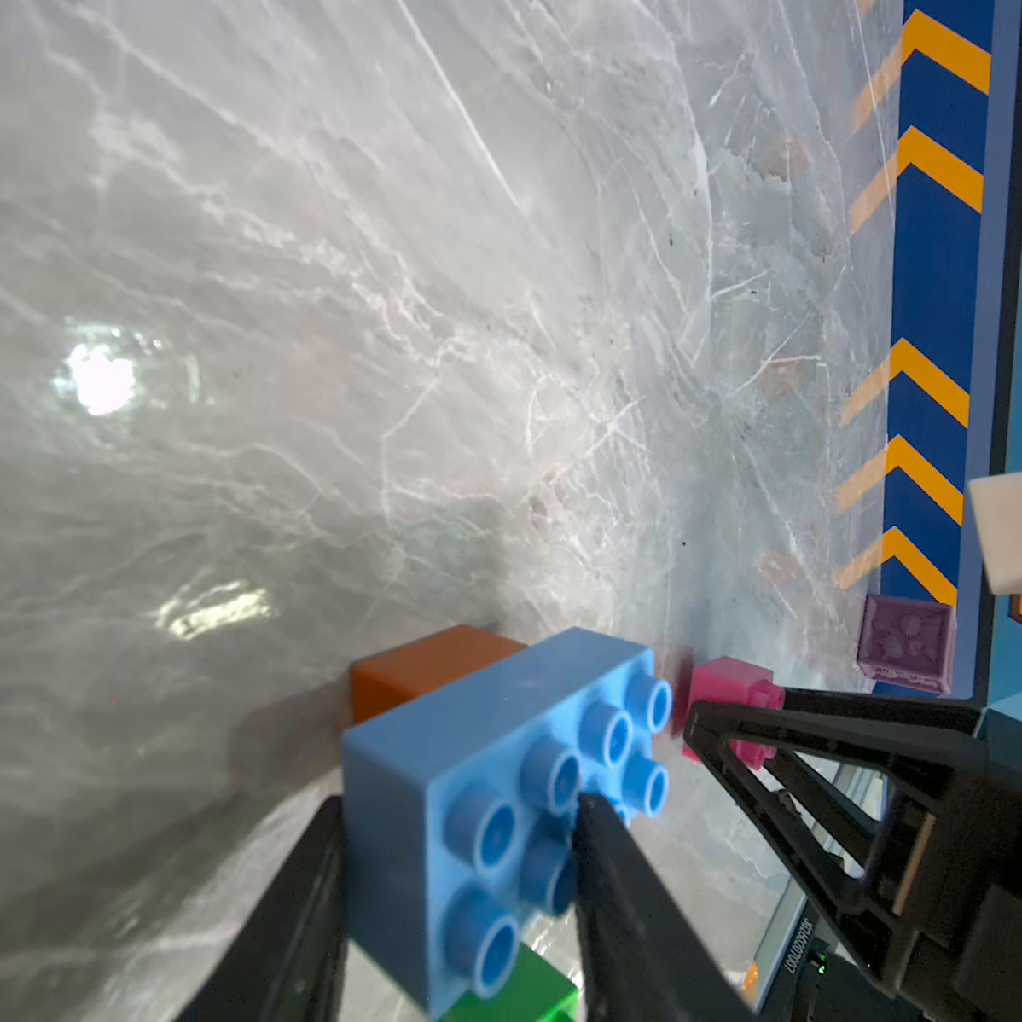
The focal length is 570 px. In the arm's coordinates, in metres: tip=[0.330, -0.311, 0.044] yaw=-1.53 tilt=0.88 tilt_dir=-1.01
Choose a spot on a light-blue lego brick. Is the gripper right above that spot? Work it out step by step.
Light-blue lego brick: at (465, 763)
Going straight down, the gripper lands at: (468, 826)
Gap right in the picture ≈ -0.011 m
Gap up in the picture ≈ 0.018 m
Picture right, in the arm's axes = (cos(yaw), sin(yaw)) = (cos(-1.53), sin(-1.53)) = (0.041, -0.999)
Picture up, in the arm's axes = (-sin(yaw), cos(yaw)) = (0.999, 0.041)
Move = gap right × picture right + gap up × picture up = -0.011 × (0.041, -0.999) + 0.018 × (0.999, 0.041) = (0.018, 0.012) m
Target = tip + move = (0.330, -0.311) + (0.018, 0.012) = (0.348, -0.299) m
Distance to move = √(0.018² + 0.012²) = 0.022 m
Lined up (within 0.02 m)? 0.022 ≥ 0.02, so no
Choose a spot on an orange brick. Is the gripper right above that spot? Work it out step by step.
Orange brick: at (420, 663)
Going straight down, the gripper lands at: (468, 826)
Gap right in the picture ≈ 0.008 m, after correcting for the viewing angle (in raw pixels, the point is left of the landing spot)
Gap up in the picture ≈ 0.020 m
Picture right, in the arm's axes = (cos(yaw), sin(yaw)) = (cos(-1.53), sin(-1.53)) = (0.041, -0.999)
Picture up, in the arm's axes = (-sin(yaw), cos(yaw)) = (0.999, 0.041)
Move = gap right × picture right + gap up × picture up = 0.008 × (0.041, -0.999) + 0.020 × (0.999, 0.041) = (0.020, -0.007) m
Target = tip + move = (0.330, -0.311) + (0.020, -0.007) = (0.350, -0.318) m
Distance to move = √(0.020² + (-0.007)²) = 0.021 m
Lined up (within 0.02 m)? 0.021 ≥ 0.02, so no
